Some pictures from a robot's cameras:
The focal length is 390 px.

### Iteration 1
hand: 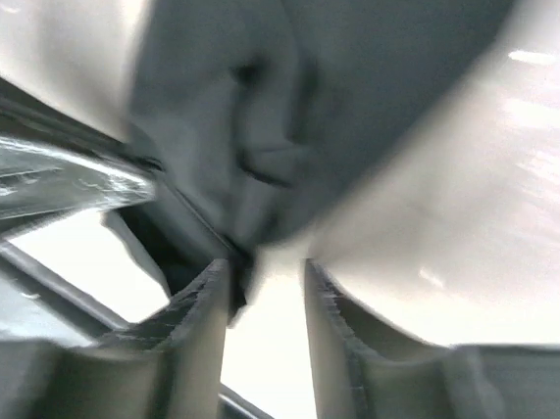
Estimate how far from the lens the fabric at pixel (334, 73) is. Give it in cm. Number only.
11.5

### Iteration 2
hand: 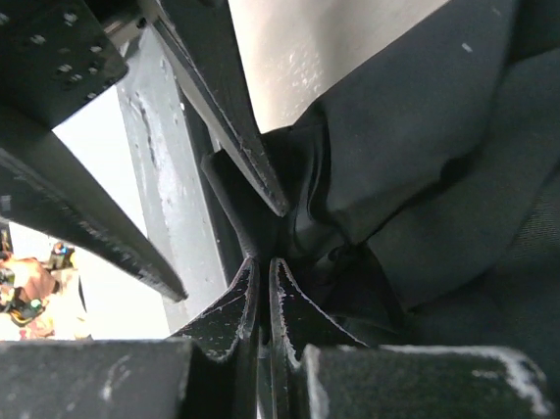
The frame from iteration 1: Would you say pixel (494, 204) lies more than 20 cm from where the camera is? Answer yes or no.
No.
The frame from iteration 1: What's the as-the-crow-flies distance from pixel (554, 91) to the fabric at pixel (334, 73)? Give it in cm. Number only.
5.7
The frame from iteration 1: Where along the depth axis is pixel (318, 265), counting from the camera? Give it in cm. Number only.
13.3
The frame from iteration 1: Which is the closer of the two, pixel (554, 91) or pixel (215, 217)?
pixel (554, 91)
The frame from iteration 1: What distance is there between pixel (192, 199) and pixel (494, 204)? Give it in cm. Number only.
10.5
